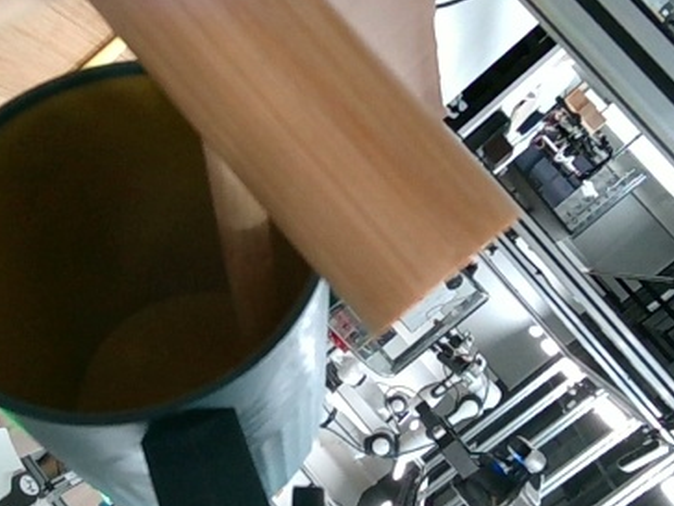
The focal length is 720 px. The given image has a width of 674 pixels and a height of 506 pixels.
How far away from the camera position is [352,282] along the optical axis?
87mm

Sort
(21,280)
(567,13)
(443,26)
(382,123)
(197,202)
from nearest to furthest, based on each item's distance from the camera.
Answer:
(382,123)
(21,280)
(197,202)
(567,13)
(443,26)

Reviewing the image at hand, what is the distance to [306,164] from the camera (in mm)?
87

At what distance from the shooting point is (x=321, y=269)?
3.56 inches

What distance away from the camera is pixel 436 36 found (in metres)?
1.130

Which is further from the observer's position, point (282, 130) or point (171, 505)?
point (171, 505)

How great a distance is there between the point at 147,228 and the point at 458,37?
115.9 centimetres

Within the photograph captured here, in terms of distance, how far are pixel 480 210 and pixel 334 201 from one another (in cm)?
1.7

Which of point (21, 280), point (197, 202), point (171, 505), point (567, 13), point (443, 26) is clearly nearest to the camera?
point (171, 505)

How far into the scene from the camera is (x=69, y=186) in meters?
0.163

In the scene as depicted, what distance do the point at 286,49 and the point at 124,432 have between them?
6.5 centimetres

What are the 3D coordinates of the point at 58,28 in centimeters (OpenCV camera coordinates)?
(-17.7, -14.2, 45.0)

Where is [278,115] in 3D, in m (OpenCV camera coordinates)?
(-0.007, -0.016, 0.087)

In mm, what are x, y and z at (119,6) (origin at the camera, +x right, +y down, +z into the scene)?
(-28, -32, 91)

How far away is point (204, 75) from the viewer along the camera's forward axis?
0.089m

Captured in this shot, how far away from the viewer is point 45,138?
0.496 feet

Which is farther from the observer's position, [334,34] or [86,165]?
[86,165]

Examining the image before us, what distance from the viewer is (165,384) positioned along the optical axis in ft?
0.628

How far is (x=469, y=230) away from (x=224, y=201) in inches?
2.02

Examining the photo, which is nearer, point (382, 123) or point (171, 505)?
point (382, 123)

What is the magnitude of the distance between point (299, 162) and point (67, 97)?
0.083 m

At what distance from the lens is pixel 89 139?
15.9 centimetres
